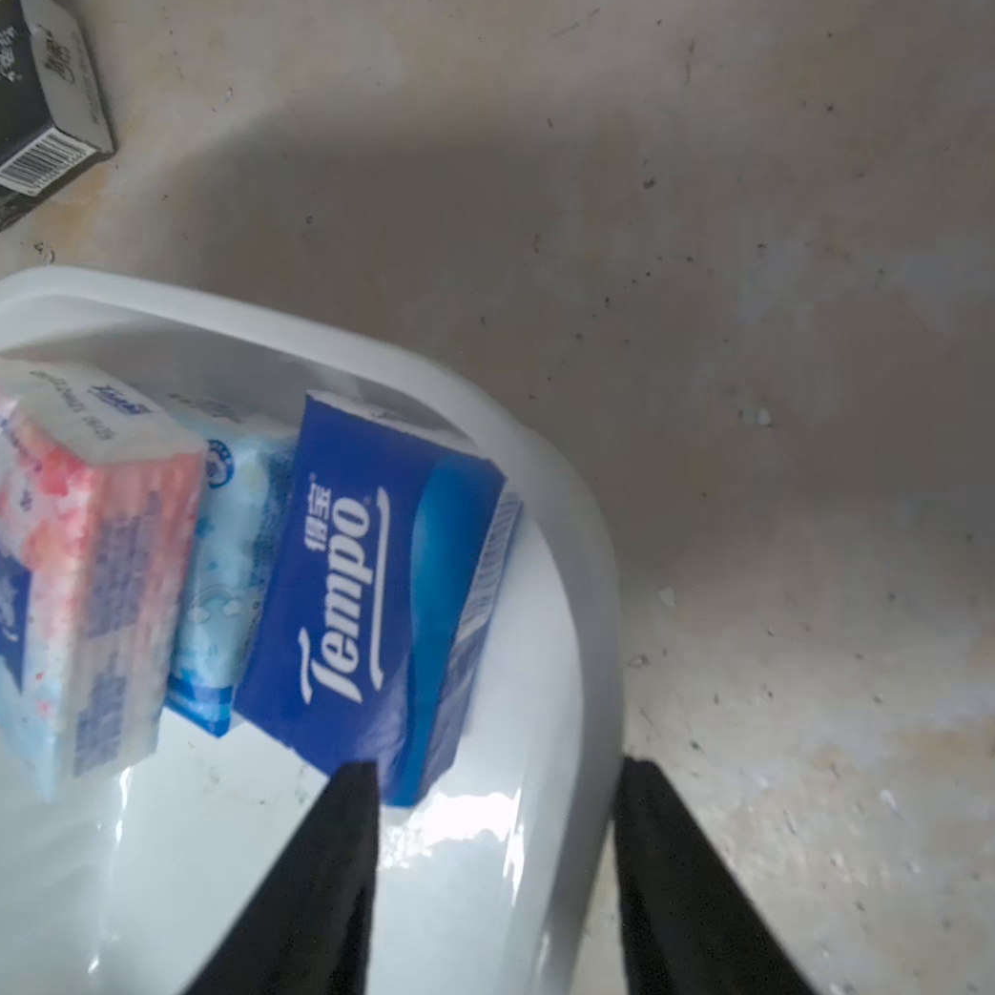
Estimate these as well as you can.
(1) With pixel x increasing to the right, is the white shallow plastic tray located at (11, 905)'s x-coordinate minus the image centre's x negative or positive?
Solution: negative
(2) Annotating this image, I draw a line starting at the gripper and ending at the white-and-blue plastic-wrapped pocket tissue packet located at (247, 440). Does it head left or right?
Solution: left
